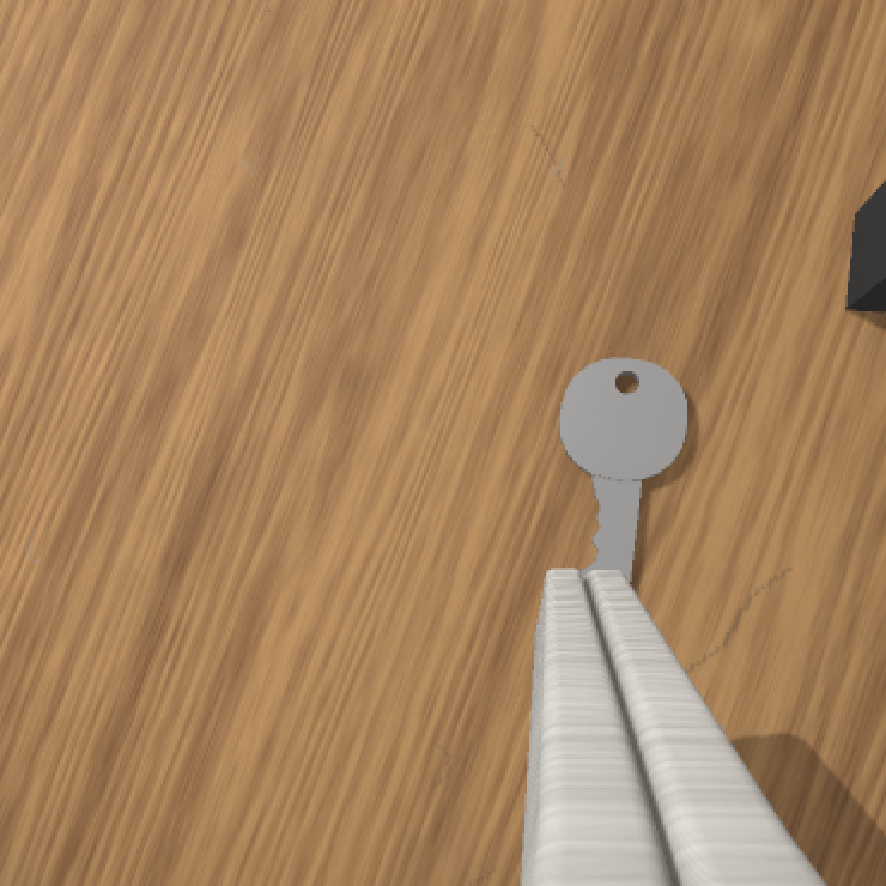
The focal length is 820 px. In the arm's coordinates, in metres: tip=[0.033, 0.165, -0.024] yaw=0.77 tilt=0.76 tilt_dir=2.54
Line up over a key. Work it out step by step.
Key: pixel (621, 444)
Spot straight below the gripper: (567, 589)
Offset right in the image ≈ 0.010 m
Offset up in the image ≈ 0.024 m
Image right, in the arm's axes = (cos(yaw), sin(yaw)) = (cos(0.77), sin(0.77)) = (0.718, 0.696)
Image up, in the arm's axes = (-sin(yaw), cos(yaw)) = (-0.696, 0.718)
Move = offset right · image right + offset up · image up = 0.010 · (0.718, 0.696) + 0.024 · (-0.696, 0.718) = (-0.010, 0.024) m
Goal = tip + move = (0.033, 0.165) + (-0.010, 0.024) = (0.023, 0.189) m
Length of the move = √((-0.010)² + 0.024²) = 0.026 m
Lined up before moving (within 0.02 m)? 0.026 ≥ 0.02, so no
